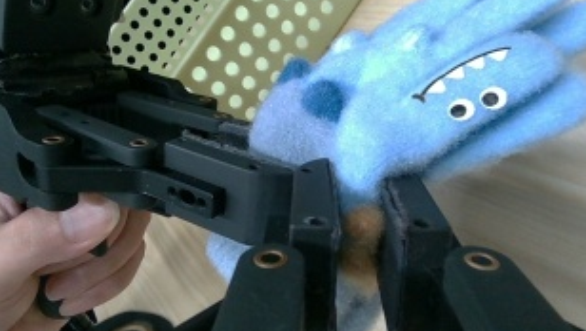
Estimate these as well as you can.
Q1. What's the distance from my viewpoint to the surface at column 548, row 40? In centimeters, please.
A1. ~8.8cm

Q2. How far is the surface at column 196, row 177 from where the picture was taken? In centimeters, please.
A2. ~11.9cm

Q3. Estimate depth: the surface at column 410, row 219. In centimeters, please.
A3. ~7.5cm

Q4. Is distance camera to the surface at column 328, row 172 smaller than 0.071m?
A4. no

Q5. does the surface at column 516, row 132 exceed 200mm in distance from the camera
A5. no

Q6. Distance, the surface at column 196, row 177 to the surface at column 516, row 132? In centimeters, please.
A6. ~8.3cm

